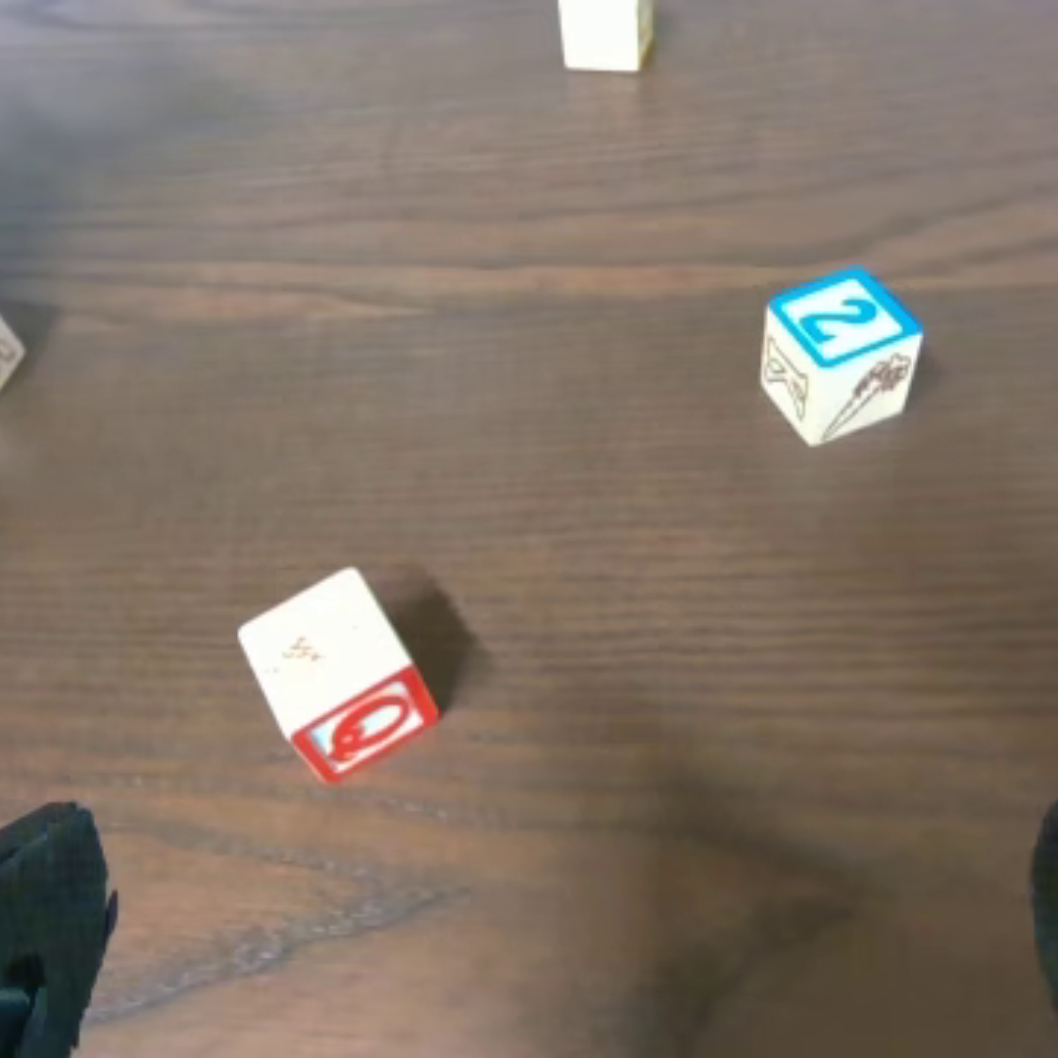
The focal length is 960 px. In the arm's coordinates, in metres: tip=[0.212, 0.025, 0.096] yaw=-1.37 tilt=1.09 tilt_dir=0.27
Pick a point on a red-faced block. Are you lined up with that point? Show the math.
Red-faced block: at (345, 677)
Where the gripper would land if lowered straight down: (629, 1053)
Offset right in the picture ≈ -0.056 m
Offset up in the picture ≈ 0.067 m
Picture right, in the arm's axes = (cos(yaw), sin(yaw)) = (cos(-1.37), sin(-1.37)) = (0.199, -0.980)
Picture up, in the arm's axes = (-sin(yaw), cos(yaw)) = (0.980, 0.199)
Move = offset right × picture right + offset up × picture up = -0.056 × (0.199, -0.980) + 0.067 × (0.980, 0.199) = (0.055, 0.068) m
Goal = tip + move = (0.212, 0.025) + (0.055, 0.068) = (0.267, 0.093) m
Length of the move = √(0.055² + 0.068²) = 0.087 m
Lined up (within 0.02 m)? 0.087 ≥ 0.02, so no
